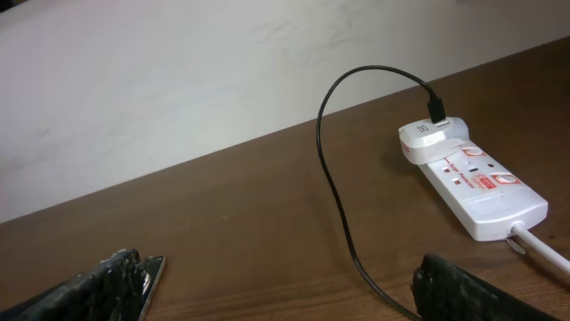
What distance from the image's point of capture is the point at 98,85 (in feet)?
1.884

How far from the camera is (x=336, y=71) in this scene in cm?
57.0

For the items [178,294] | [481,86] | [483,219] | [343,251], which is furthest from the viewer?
[481,86]

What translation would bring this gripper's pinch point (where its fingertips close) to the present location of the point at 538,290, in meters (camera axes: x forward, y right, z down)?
(0.119, 0.191, 0.062)

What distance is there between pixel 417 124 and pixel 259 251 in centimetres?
24.5

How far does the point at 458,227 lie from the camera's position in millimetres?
280

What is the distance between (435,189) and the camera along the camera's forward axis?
0.334 metres

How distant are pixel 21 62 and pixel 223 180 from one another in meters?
0.454

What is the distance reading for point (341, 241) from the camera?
316mm

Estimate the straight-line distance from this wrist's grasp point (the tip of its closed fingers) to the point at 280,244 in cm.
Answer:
25.7

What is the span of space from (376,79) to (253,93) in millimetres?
249

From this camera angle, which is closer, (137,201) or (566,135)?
(566,135)

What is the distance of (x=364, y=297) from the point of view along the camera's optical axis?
254 millimetres

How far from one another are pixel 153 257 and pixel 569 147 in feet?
1.736

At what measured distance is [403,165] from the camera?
38.9 cm

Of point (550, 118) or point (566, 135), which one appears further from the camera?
point (550, 118)

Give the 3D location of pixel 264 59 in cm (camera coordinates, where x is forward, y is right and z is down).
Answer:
(55.5, -3.4, -19.3)

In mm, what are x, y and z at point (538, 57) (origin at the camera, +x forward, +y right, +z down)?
(511, 456, -182)

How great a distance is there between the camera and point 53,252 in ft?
1.692

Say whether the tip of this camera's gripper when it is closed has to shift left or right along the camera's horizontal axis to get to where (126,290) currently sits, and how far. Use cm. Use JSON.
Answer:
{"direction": "left", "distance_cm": 4.6}

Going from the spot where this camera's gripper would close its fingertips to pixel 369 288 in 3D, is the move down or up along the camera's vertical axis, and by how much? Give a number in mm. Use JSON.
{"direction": "down", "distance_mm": 81}

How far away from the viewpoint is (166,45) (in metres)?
0.541

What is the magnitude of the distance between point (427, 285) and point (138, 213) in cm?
54.1

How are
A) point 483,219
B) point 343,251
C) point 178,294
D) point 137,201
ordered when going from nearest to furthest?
point 483,219 → point 343,251 → point 178,294 → point 137,201

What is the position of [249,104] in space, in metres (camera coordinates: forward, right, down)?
(0.600, -0.067, -0.114)

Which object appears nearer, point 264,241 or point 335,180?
point 264,241

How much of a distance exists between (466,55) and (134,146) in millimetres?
714
